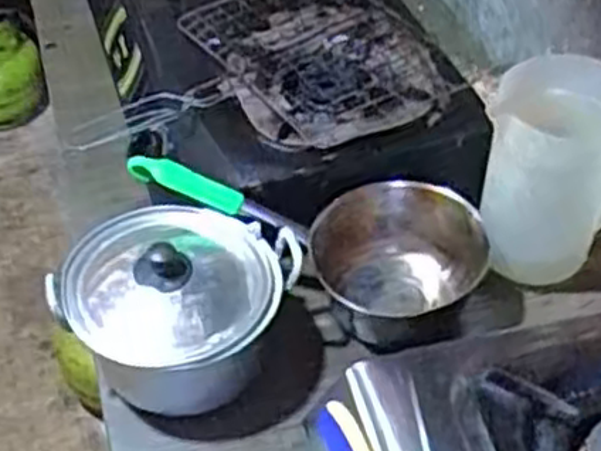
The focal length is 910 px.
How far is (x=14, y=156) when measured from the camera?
2100 mm

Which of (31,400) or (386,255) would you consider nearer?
(386,255)

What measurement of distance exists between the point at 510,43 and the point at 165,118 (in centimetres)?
50.2

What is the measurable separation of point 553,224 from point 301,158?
27.1 cm

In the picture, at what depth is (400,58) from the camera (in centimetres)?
106.2

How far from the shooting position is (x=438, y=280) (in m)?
1.005

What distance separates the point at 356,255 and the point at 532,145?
0.738 feet

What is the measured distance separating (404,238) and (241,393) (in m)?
0.246

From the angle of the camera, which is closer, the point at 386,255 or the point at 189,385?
the point at 189,385

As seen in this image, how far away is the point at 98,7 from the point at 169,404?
715 mm

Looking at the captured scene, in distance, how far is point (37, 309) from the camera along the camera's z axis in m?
1.889

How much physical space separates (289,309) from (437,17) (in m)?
0.646

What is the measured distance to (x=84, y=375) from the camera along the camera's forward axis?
5.091ft

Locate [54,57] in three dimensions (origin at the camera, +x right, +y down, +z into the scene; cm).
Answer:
(-34.7, -23.6, 125.6)

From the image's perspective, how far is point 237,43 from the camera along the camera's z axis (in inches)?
43.38

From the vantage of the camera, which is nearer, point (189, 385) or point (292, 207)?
point (189, 385)

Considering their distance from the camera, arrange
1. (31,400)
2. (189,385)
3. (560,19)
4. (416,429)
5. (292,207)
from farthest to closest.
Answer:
1. (31,400)
2. (560,19)
3. (292,207)
4. (189,385)
5. (416,429)

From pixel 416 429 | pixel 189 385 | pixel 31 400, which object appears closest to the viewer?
pixel 416 429

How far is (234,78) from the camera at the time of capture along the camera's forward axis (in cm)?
104.8

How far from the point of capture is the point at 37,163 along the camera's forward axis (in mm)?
2044

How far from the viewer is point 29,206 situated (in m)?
1.975

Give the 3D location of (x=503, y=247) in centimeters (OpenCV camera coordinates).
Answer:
(21.8, 2.4, 101.0)

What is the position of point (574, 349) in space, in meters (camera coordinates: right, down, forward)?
(0.236, 0.107, 0.815)
